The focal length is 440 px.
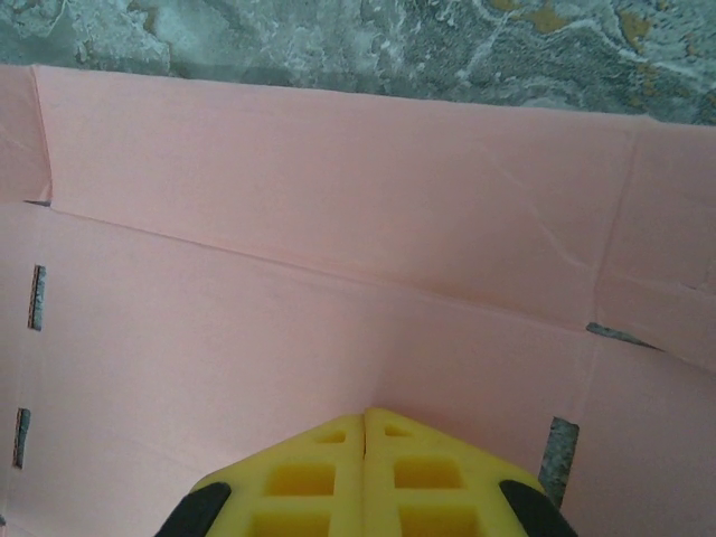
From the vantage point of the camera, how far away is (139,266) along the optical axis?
116mm

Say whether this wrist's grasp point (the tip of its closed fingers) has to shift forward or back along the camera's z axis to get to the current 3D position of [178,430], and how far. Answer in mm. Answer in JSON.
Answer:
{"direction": "forward", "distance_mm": 21}

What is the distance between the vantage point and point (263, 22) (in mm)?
104

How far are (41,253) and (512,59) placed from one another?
13.7cm

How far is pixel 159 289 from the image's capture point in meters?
0.114

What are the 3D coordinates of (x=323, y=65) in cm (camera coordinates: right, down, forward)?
(-0.8, -4.6, 9.9)

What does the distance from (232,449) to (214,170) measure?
7.0 cm

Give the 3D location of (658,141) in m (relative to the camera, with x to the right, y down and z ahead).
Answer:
(0.053, -0.023, 0.077)

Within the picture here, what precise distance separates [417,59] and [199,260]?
2.74 inches

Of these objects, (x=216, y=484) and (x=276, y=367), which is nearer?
(x=216, y=484)

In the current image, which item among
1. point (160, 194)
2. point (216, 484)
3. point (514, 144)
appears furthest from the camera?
point (160, 194)

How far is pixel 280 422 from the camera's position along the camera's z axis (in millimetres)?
104

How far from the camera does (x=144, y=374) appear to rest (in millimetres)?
117

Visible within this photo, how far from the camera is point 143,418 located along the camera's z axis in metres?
0.118

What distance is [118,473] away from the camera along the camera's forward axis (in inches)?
4.82

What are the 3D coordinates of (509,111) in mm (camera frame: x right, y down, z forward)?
(29, -31, 85)

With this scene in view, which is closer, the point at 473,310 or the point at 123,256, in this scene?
the point at 473,310

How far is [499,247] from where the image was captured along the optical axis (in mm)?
86

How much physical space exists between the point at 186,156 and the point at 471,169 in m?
0.070

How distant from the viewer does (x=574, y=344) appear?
82 millimetres

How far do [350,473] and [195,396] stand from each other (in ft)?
0.201

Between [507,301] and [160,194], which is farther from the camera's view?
[160,194]

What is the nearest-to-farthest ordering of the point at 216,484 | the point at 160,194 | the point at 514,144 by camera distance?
the point at 216,484, the point at 514,144, the point at 160,194

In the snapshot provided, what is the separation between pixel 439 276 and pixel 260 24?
0.074 metres

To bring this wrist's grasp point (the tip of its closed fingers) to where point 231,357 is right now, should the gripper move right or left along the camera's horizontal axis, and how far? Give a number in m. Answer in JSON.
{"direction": "left", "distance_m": 0.033}

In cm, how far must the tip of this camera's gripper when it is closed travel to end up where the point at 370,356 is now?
1.7

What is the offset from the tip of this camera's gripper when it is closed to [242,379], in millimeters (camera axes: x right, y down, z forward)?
(-30, -8, 14)
